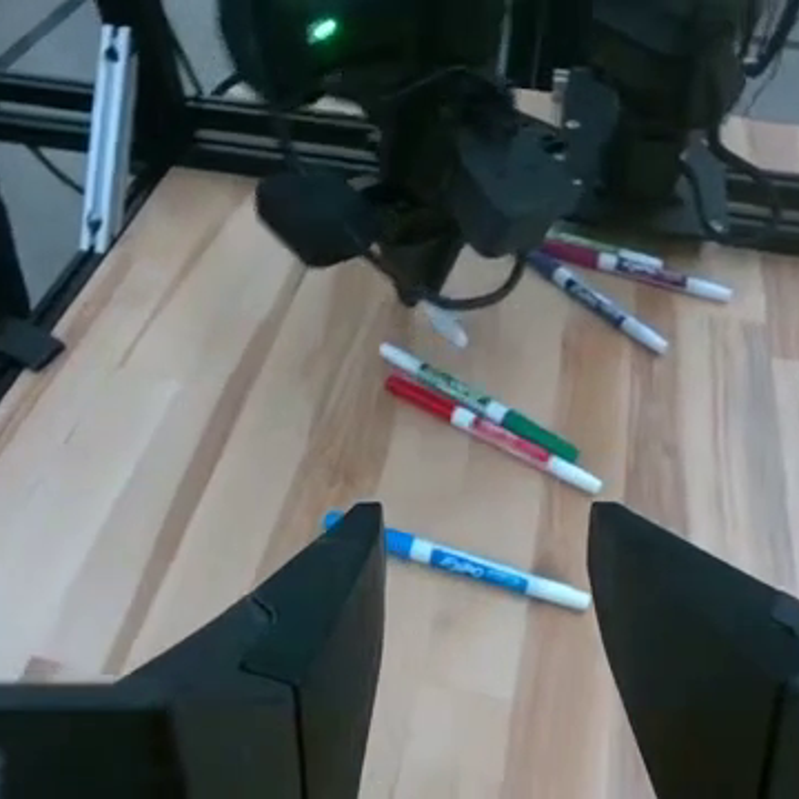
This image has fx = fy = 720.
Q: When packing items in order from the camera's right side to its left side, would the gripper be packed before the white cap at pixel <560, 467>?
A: No.
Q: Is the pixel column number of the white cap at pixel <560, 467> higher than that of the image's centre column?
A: Yes.
